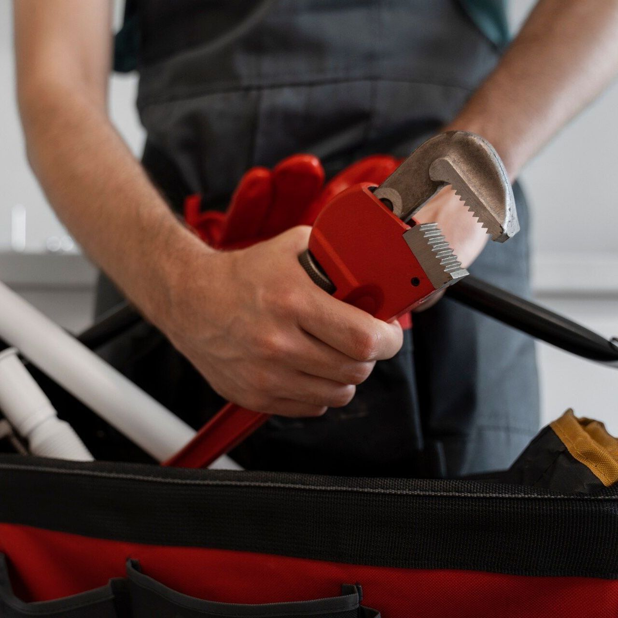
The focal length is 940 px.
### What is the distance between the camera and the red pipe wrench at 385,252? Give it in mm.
506 millimetres

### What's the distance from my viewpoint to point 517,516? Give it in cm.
49 centimetres

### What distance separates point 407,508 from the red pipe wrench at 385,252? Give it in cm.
14 centimetres

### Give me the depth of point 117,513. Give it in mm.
556 millimetres

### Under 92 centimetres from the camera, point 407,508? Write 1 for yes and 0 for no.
1

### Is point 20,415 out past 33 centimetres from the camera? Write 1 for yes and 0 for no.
1

